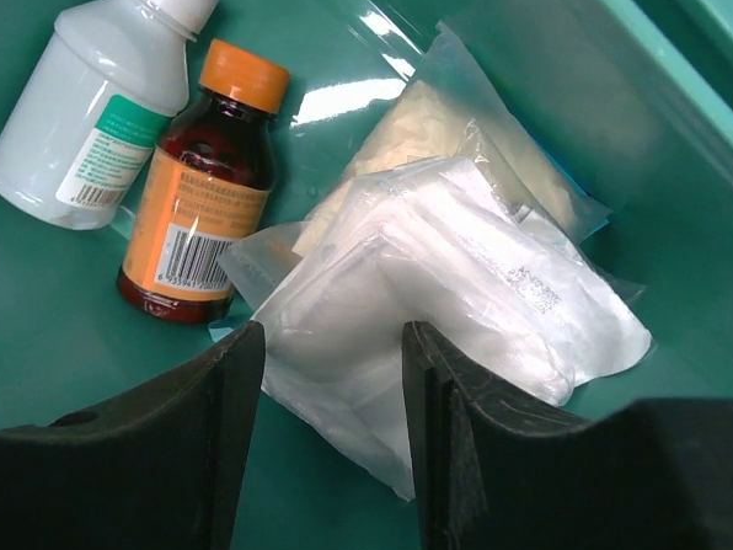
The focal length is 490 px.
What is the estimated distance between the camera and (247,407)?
121 millimetres

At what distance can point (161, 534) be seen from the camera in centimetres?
6.9

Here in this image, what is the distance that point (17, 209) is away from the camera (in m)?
0.175

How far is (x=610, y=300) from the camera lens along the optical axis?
135 mm

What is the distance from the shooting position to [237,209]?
0.552 feet

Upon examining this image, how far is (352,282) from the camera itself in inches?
5.11

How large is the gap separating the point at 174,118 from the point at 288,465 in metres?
0.133

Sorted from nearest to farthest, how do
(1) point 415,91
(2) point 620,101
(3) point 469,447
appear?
1. (3) point 469,447
2. (2) point 620,101
3. (1) point 415,91

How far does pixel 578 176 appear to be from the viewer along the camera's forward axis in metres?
0.171

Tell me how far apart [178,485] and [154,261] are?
113 mm

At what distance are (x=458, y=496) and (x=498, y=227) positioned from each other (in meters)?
0.074

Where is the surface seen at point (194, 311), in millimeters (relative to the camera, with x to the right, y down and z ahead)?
(-64, 14, 179)

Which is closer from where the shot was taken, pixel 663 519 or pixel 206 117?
pixel 663 519

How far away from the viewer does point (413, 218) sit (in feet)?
0.409

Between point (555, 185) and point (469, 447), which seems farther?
point (555, 185)

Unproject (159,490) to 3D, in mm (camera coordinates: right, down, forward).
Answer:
(-28, 29, 65)

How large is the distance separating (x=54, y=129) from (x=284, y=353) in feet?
0.348

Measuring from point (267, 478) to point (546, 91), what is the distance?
0.505 feet

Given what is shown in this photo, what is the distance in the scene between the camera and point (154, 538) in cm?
6.7

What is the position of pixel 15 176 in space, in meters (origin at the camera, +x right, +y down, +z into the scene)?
(-0.119, -0.033, 0.160)

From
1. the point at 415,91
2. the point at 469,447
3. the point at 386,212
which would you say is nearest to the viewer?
the point at 469,447

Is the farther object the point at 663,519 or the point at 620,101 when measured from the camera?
the point at 620,101

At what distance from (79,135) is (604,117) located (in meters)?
0.157
